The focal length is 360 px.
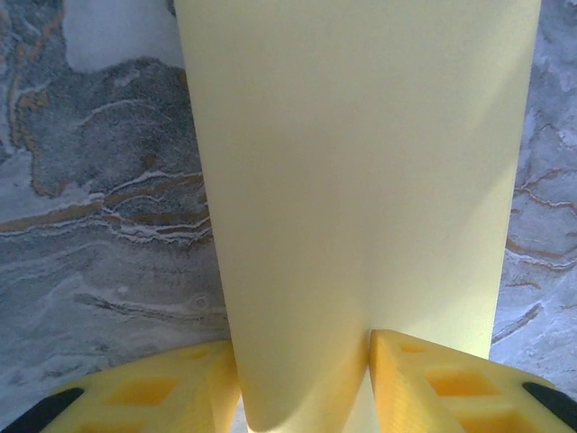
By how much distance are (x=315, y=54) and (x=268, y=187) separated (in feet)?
0.091

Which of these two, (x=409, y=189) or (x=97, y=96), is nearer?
(x=97, y=96)

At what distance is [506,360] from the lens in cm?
13.3

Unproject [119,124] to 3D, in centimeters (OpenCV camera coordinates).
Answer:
(-3.3, -1.7, 6.6)

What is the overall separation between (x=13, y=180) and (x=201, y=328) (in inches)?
1.93

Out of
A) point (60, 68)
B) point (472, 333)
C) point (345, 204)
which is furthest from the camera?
point (472, 333)

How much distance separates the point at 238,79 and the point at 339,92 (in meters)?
0.021

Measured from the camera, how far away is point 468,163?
3.62 inches

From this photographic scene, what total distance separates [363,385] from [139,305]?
0.063m

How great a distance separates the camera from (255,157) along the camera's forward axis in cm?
7.1

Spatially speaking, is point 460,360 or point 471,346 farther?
point 471,346

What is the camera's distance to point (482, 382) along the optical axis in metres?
0.066

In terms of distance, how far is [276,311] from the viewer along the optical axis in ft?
0.259

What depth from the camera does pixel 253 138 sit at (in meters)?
0.070

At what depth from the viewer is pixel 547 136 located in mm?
105

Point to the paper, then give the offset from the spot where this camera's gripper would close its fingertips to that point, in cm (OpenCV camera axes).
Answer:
(361, 180), offset (1.4, -4.3, -1.2)

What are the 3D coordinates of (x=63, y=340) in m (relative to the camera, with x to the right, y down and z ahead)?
(-0.049, 0.026, 0.075)

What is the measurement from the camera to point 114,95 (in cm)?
6.4
